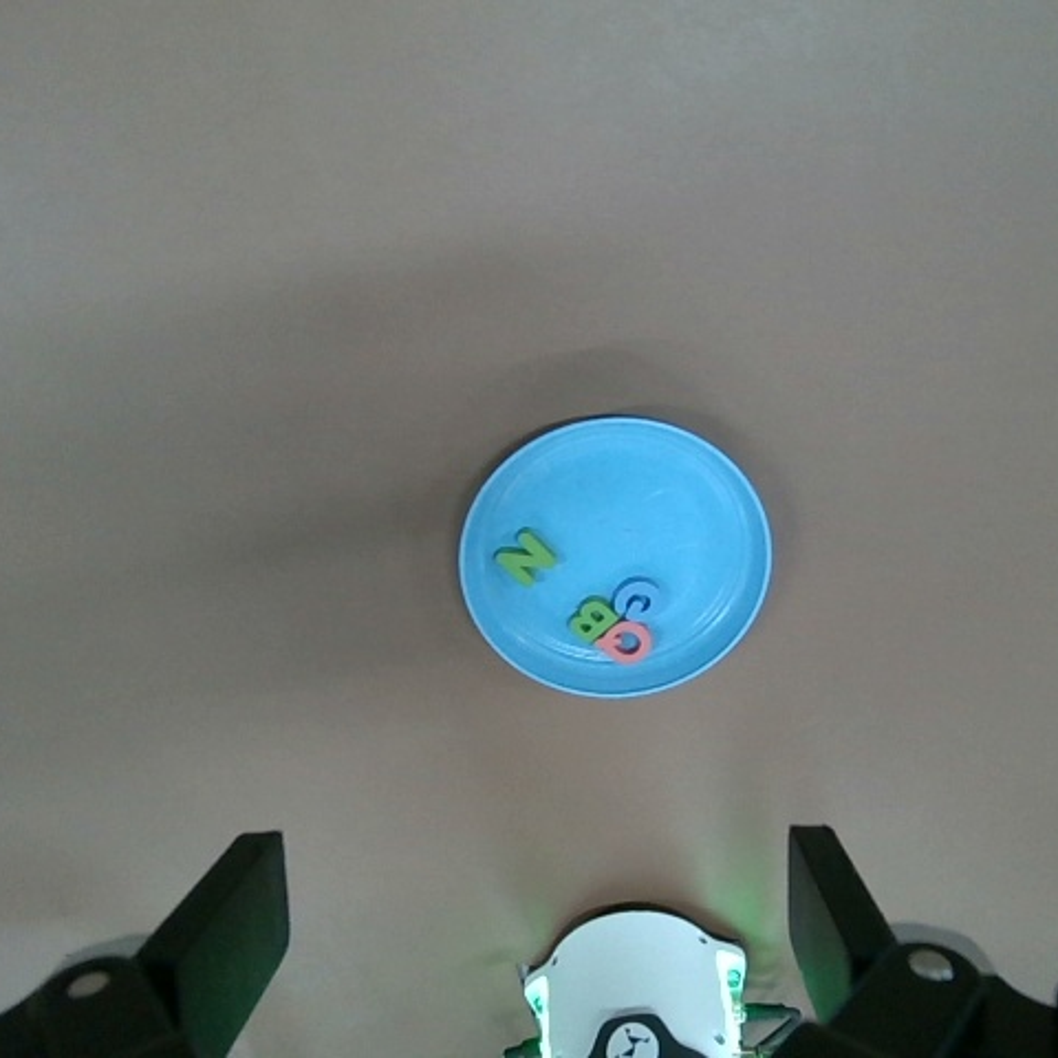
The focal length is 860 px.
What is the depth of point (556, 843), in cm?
66.8
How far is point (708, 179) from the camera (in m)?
0.474
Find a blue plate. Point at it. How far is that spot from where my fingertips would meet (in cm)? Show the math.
Where the fingertips would meet: pixel (537, 843), depth ≈ 16.4 cm
Blue plate: pixel (616, 541), depth ≈ 56.1 cm
Ahead = object depth − fingertip depth = 56.1 − 16.4 = 39.7 cm
Right of the fingertips ≈ 2.6 cm
Down from the fingertips ≈ -5.4 cm
Total distance = √(ahead² + right² + down²) = √(39.7² + 2.6² + (-5.4)²) = 40.1 cm
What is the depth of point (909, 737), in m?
0.638
